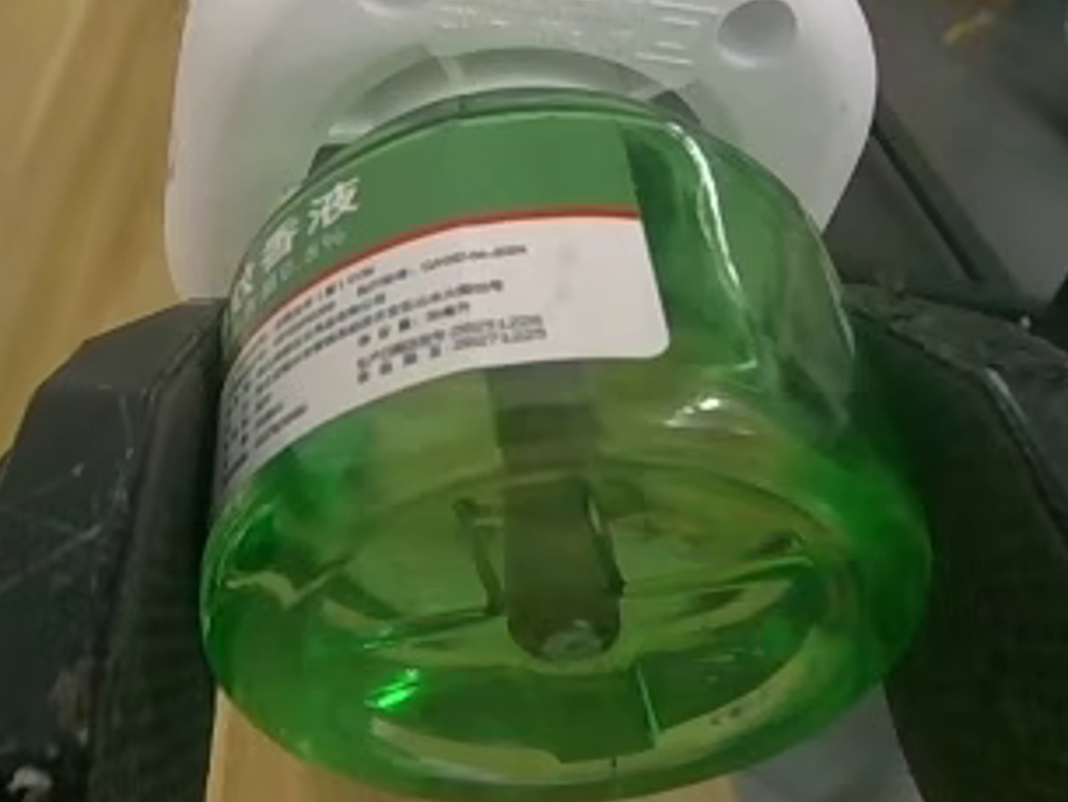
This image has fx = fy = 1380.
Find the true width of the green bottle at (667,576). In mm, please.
36

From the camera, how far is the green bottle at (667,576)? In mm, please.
74

